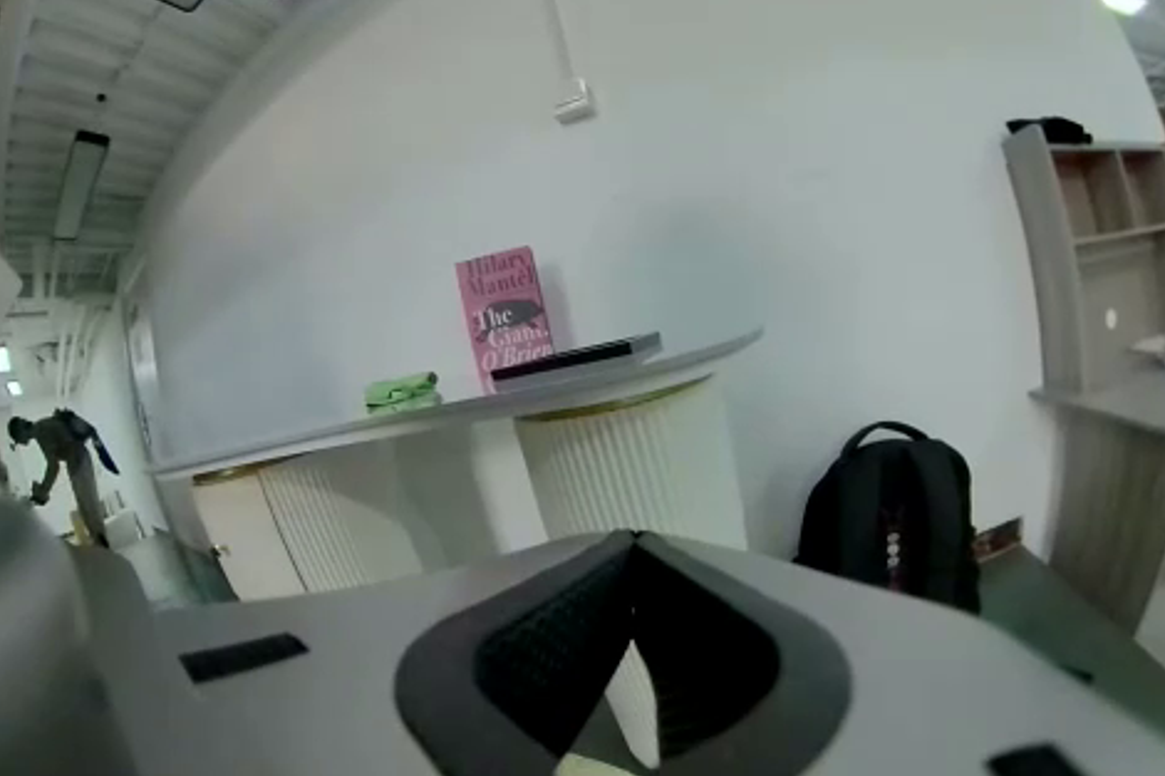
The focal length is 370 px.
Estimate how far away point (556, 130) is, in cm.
79.5
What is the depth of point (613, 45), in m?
0.752
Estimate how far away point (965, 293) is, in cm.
65.9
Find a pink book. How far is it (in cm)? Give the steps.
Location: (499, 288)
Opposite edges: (467, 328), (544, 309)
Apparent size = sqrt((544 - 467)**2 + (328 - 309)**2) = 79 px
Real size ~ 16.3 cm
Distance from the camera = focal length * real size / apparent size = 370 * 16.3 / 79 = 76.3 cm
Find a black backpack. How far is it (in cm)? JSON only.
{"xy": [891, 509], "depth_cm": 53.2}
